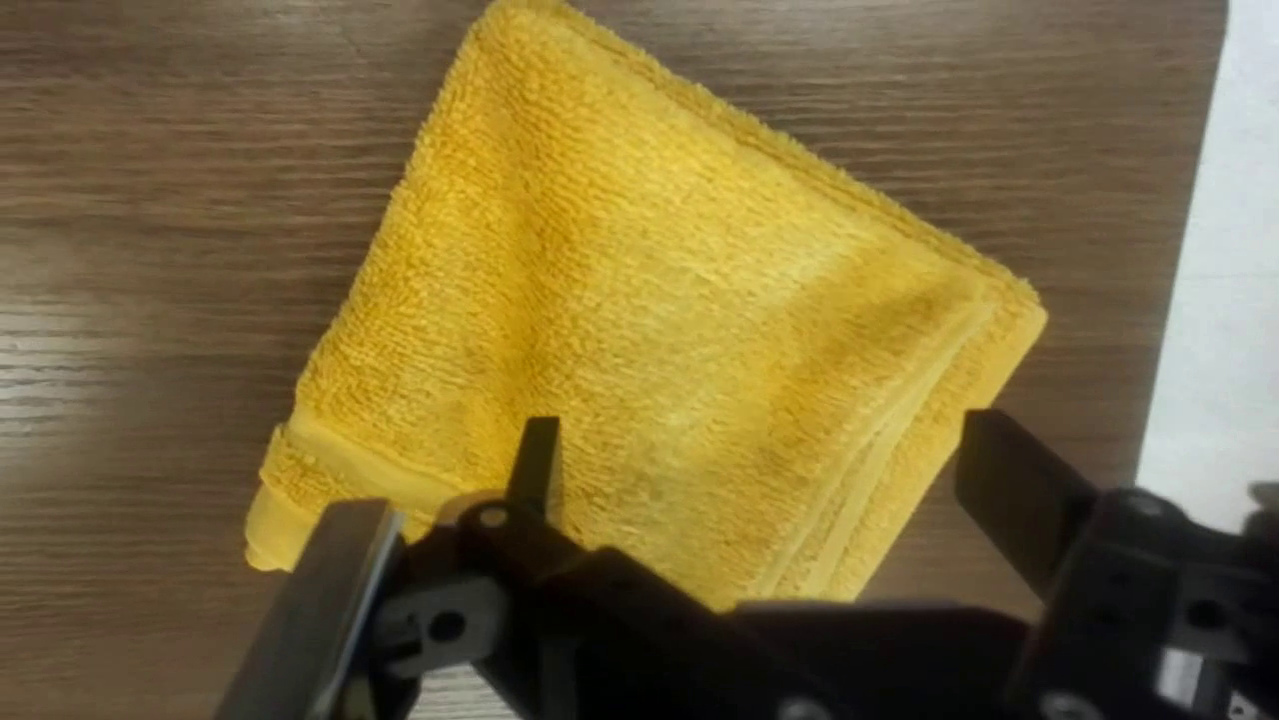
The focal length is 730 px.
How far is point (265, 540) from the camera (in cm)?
20.9
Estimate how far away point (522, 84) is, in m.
0.182
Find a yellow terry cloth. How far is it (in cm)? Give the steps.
Position in the image: (641, 278)
Edge pixels: (367, 259), (876, 563)
Size in pixels = sqrt((876 - 367)^2 + (563 - 259)^2) = 593 px
Actual size: about 17.2 cm
Distance = focal length * actual size / size in pixels = 730 * 17.2 / 593 = 21.2 cm
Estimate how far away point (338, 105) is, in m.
0.197
